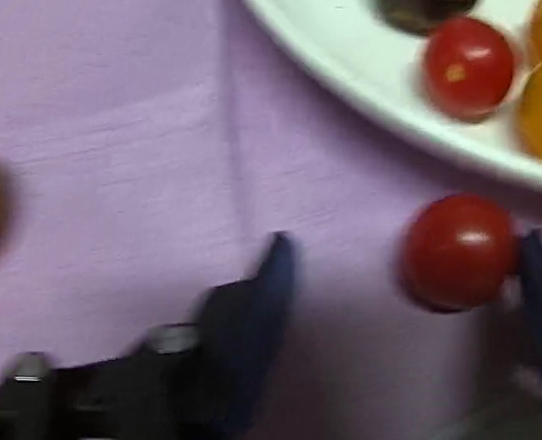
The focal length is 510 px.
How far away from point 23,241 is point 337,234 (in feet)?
0.293

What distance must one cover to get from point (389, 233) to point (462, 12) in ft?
0.262

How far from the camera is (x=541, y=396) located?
114 millimetres

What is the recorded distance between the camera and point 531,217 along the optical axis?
0.452ft

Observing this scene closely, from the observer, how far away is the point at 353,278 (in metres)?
0.131

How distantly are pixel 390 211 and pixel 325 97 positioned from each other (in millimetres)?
43

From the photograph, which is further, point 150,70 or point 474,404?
point 150,70

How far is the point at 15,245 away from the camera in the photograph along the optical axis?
135 mm

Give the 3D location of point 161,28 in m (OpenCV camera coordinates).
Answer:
(-0.041, -0.064, 0.170)

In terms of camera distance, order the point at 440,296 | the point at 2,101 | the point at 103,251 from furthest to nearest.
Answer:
1. the point at 2,101
2. the point at 103,251
3. the point at 440,296

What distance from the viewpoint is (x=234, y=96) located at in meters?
0.156

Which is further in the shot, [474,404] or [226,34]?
[226,34]

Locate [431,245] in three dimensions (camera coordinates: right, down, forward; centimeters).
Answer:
(3.5, 0.6, 11.1)

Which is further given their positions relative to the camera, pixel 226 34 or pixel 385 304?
pixel 226 34

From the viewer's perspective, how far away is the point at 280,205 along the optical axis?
5.52 inches

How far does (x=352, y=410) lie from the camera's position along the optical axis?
0.116 metres

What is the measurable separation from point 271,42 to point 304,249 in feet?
0.247

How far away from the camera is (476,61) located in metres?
0.126

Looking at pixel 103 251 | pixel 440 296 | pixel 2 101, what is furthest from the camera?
pixel 2 101

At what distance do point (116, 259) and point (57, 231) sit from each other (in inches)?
0.80

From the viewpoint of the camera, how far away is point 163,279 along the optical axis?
0.131m

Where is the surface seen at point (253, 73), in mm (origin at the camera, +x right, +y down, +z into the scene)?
(-6, -46, 160)
